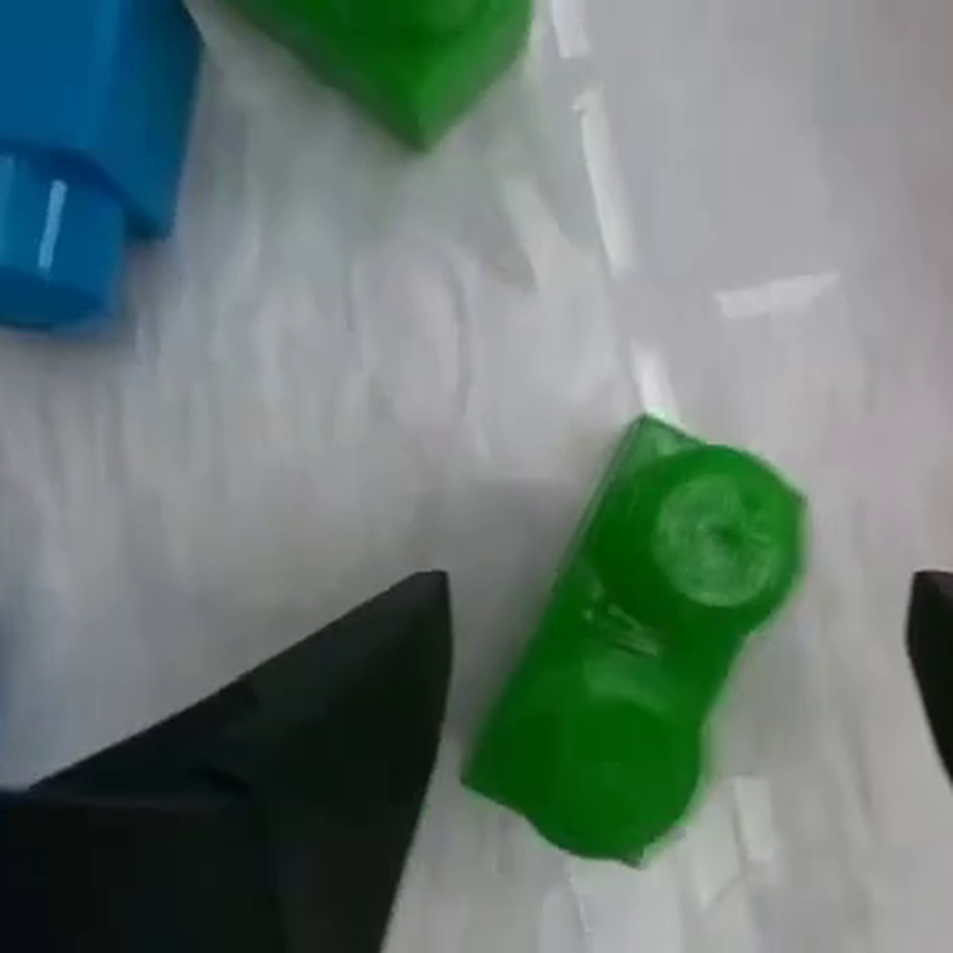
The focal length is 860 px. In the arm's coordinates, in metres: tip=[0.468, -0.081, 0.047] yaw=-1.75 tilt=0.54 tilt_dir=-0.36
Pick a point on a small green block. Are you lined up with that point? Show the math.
Small green block: pixel (652, 636)
Where the gripper would land: (669, 622)
Error right in the picture ~ -0.002 m
Error up in the picture ~ -0.002 m
Picture right, in the arm's axes = (cos(yaw), sin(yaw)) = (cos(-1.75), sin(-1.75)) = (-0.178, -0.984)
Picture up, in the arm's axes = (-sin(yaw), cos(yaw)) = (0.984, -0.178)
Move = error right * picture right + error up * picture up = -0.002 * (-0.178, -0.984) + (-0.002) * (0.984, -0.178) = (-0.002, 0.002) m
New position = tip + move = (0.468, -0.081) + (-0.002, 0.002) = (0.466, -0.079) m
Distance to move = sqrt((-0.002)**2 + 0.002**2) = 0.003 m
Lined up (within 0.02 m)? 0.003 < 0.02, so yes
